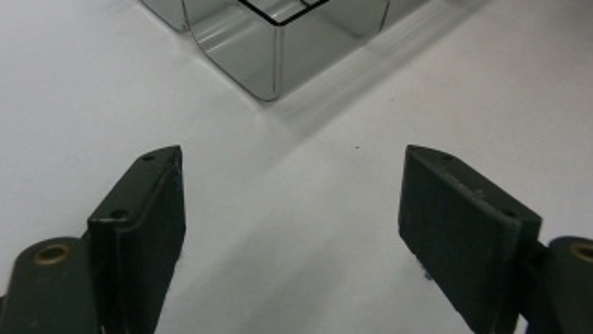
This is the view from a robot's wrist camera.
Operator: Point (175, 308) is how far from the camera? I need it in centimetres. Digits only.
Robot: 11.9
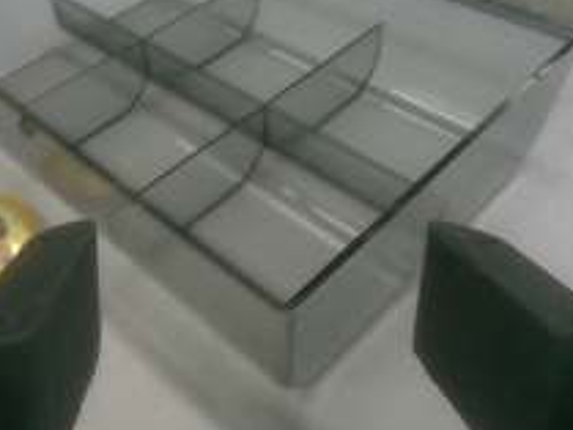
Operator: Point (26, 17) is how far from the camera? I need it in centimetres. Digits only.
Robot: 22.8
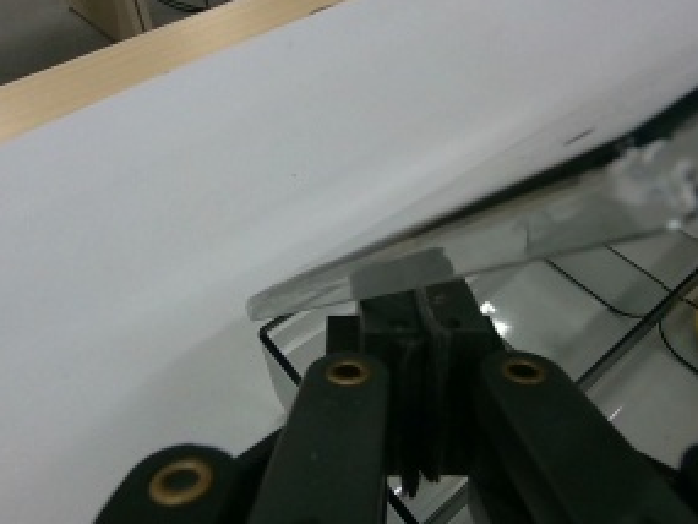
Operator: Point (42, 214) is how far from the camera? I need it in centimetres. Digits only.
Robot: 23.9
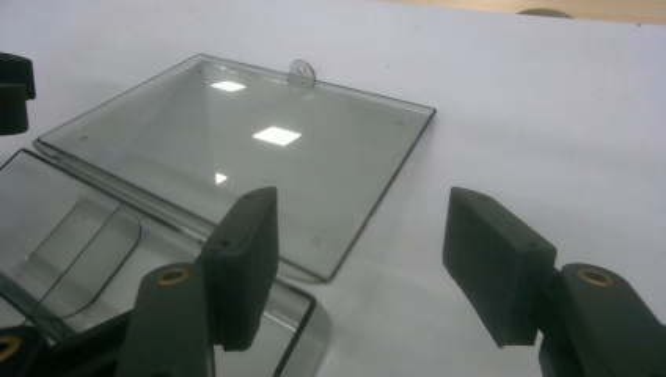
Operator: Point (236, 211) is how far from the camera? I need it in centimetres. Digits only.
Robot: 8.4
